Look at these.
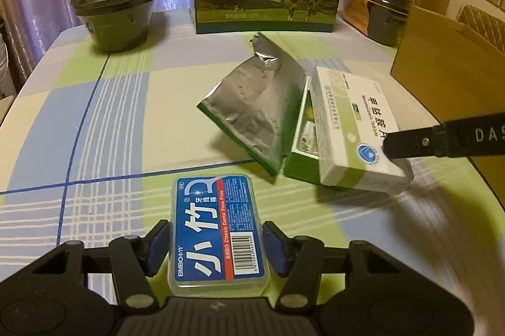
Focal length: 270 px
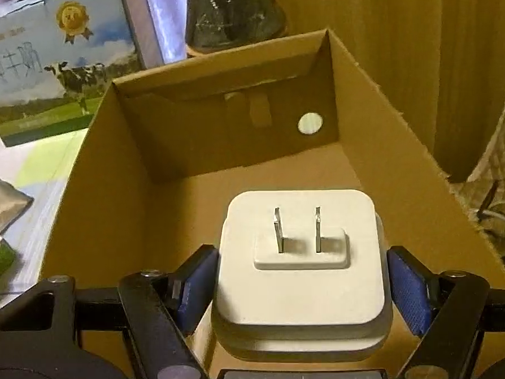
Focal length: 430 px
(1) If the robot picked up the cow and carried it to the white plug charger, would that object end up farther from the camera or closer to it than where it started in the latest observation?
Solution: Closer
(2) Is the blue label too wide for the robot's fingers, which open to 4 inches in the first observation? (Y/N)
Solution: N
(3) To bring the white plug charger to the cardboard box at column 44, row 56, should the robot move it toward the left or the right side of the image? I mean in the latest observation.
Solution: Left
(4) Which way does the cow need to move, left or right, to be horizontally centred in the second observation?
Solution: Right
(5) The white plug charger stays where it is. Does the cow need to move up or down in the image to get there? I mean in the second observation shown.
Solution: Down
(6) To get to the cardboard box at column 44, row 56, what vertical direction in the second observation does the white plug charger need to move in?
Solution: Up
